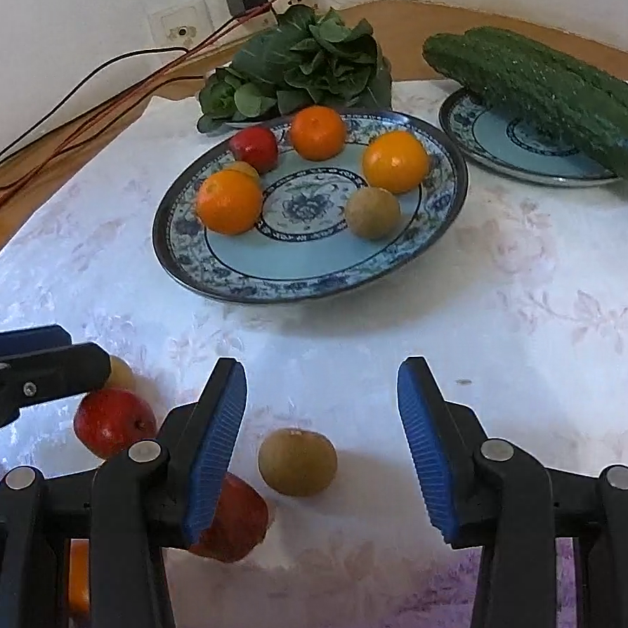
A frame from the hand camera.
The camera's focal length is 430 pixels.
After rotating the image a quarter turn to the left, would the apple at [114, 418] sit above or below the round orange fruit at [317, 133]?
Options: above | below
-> below
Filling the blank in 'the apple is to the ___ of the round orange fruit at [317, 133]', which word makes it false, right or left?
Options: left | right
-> right
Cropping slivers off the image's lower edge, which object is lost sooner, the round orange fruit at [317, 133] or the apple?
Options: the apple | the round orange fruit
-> the apple
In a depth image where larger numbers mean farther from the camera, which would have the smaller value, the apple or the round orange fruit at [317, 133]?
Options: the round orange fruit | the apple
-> the apple
